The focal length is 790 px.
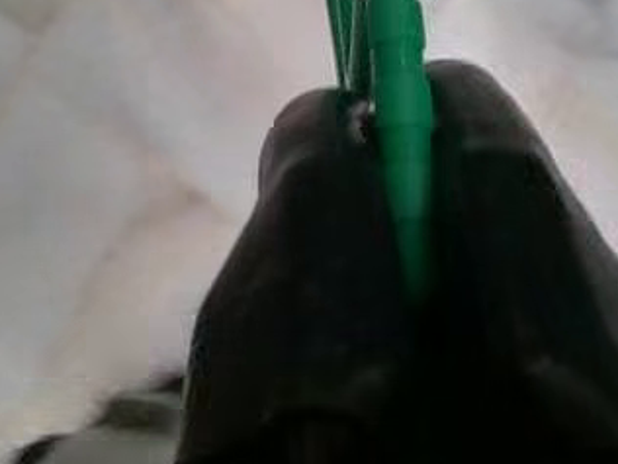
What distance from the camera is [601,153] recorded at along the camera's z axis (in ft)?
2.26

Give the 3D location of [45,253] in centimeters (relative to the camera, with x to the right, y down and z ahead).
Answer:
(-21.3, 1.7, 64.2)

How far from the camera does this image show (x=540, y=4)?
0.69 m

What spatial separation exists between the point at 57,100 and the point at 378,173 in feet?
2.06

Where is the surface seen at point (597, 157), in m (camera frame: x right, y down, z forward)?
(0.247, -0.065, 0.687)

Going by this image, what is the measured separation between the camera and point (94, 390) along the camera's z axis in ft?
2.10

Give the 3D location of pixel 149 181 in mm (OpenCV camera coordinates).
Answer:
(-131, -42, 652)

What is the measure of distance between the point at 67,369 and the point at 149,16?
298 mm

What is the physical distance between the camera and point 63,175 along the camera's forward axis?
0.65 metres

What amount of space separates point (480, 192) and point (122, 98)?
62.4cm

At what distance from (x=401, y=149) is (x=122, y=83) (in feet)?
2.03

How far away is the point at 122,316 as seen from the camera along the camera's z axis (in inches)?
25.37

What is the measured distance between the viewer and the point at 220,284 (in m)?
0.07

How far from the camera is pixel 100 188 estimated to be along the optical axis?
649 millimetres

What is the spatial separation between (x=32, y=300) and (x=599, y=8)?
1.784 ft

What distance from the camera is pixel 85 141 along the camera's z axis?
0.65 metres

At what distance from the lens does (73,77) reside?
2.143 feet

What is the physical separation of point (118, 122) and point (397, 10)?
60.7 cm
